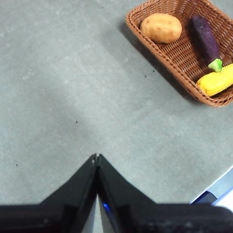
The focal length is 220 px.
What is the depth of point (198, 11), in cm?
53.4
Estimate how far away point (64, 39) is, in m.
0.57
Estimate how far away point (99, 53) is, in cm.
54.4
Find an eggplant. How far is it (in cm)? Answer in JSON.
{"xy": [206, 41], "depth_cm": 48.7}
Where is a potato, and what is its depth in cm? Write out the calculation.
Location: (161, 27)
Endpoints: (139, 26), (181, 30)
Size in the image = sqrt((181 - 139)^2 + (30 - 26)^2) = 42 px
Actual size ≈ 9.4 cm
Distance from the camera = focal length * actual size / size in the image = 220 * 9.4 / 42 = 49.2 cm
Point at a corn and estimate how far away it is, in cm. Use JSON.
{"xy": [222, 78], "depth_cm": 44.0}
